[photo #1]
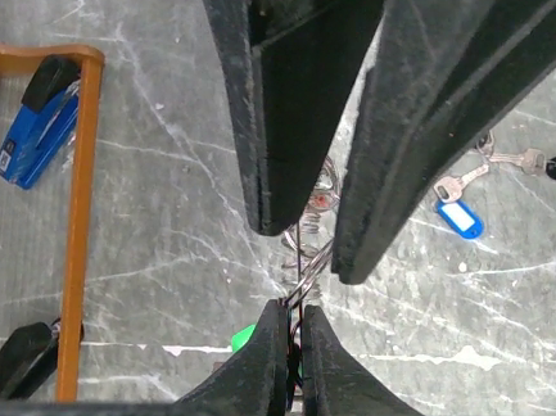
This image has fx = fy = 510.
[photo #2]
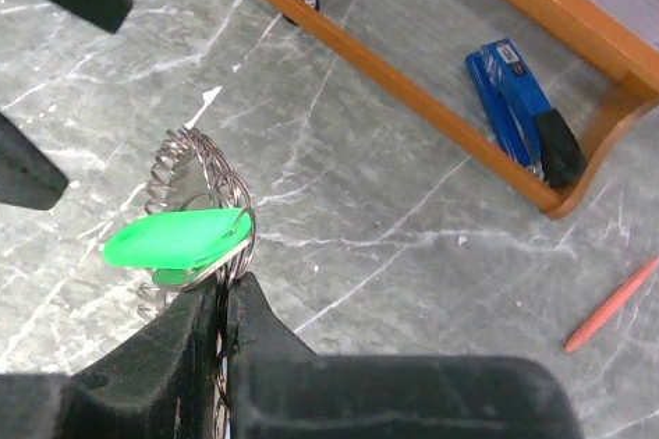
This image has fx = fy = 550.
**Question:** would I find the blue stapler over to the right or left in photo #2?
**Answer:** right

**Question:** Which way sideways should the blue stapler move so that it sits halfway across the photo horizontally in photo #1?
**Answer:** right

